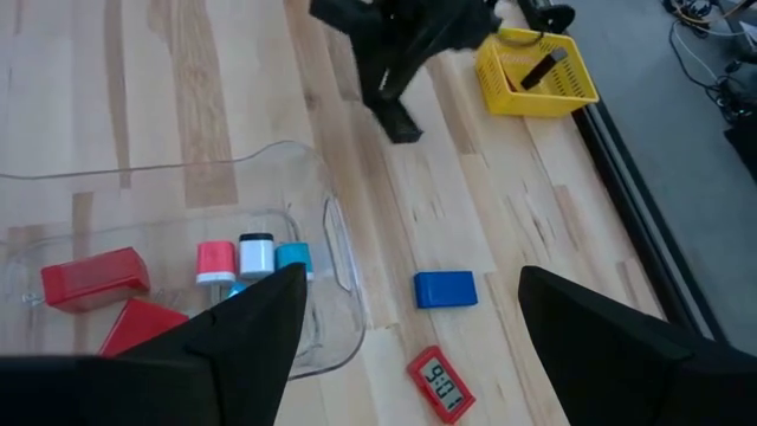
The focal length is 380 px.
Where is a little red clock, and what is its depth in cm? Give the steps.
Location: (437, 382)
Edges: (423, 397), (456, 374)
Size in pixels = √((456 - 423)² + (397 - 374)²) = 40 px
Actual size ≈ 3.8 cm
Distance from the camera = focal length × actual size / size in pixels = 380 × 3.8 / 40 = 36.1 cm
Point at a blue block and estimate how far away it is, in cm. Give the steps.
Location: (445, 289)
Edges: (414, 291), (475, 287)
Size in pixels = √((475 - 414)² + (291 - 287)²) = 61 px
Actual size ≈ 6.5 cm
Distance from the camera = focal length × actual size / size in pixels = 380 × 6.5 / 61 = 40.5 cm
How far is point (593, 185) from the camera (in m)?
0.540
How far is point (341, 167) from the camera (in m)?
0.425
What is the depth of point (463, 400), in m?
0.356
